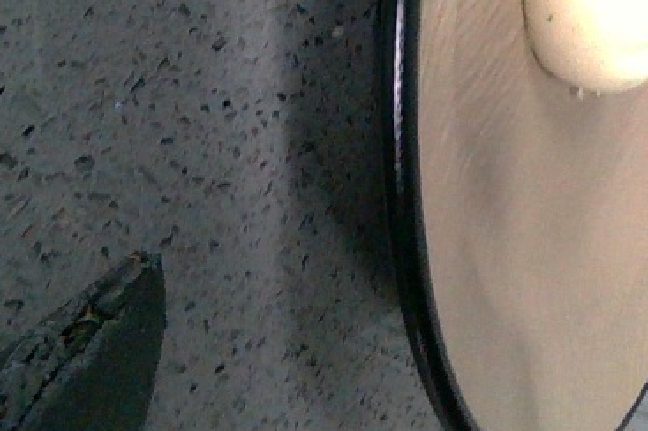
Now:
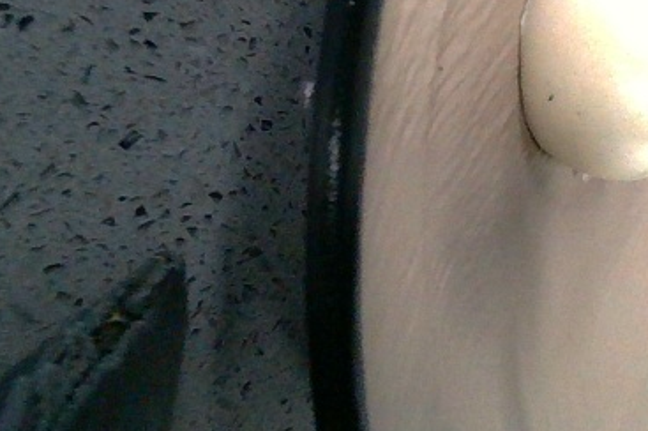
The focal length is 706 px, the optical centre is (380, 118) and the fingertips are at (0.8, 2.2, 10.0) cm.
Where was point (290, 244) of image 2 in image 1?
[337, 143]
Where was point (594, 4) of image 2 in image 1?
out of view
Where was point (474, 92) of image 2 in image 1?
[486, 13]
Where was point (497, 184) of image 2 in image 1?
[505, 95]
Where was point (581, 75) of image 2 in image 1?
out of view
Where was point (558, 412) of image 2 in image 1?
[561, 296]
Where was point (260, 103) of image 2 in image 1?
[313, 22]
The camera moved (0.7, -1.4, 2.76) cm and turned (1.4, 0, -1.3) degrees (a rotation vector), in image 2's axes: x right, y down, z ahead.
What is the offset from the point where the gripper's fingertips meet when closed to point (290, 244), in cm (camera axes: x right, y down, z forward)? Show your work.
Match in image 1: (337, 143)
Lens distortion: small
Corrected for the turn = (337, 143) rotated by (-1.4, 0, 1.3) degrees = (336, 159)
Parallax in y = 159 - 244 = -85 px
Pixels from centre = 159 - 118 = 41 px
Depth = (focal length * move down - pixels from centre * move ahead) / parallax = (706 * (-1.4) - 41 * 2.76) / (-85) = (-988.4 - 113.16) / (-85) = -1101.56 / (-85) = 13.0 cm
Right of the camera = (x - centre x) * depth / focal length = (290 - 380) * 13.0 / 706 = -1.7 cm
Down from the camera = (y - centre y) * depth / focal length = (244 - 118) * 13.0 / 706 = 2.3 cm
Offset = (right, down, depth) - fingertips = (-1.7, 2.3, 13.0) - (0.8, 2.2, 10.0) = (-2.5, 0.1, 3.0) cm
Would closing now pinch that exact spot? no
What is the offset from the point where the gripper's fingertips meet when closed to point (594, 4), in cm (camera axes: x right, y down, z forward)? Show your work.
Match in image 1: out of view, so can't triangulate
Depth by eye ≈ 12.8 cm
Right of the camera = (x - centre x) * depth / focal length = (594 - 380) * 12.8 / 706 = 3.9 cm
Down from the camera = (y - centre y) * depth / focal length = (4 - 118) * 12.8 / 706 = -2.1 cm
Offset = (right, down, depth) - fingertips = (3.9, -2.1, 12.8) - (0.8, 2.2, 10.0) = (3.1, -4.3, 2.8) cm
Would closing now pinch that exact spot? no
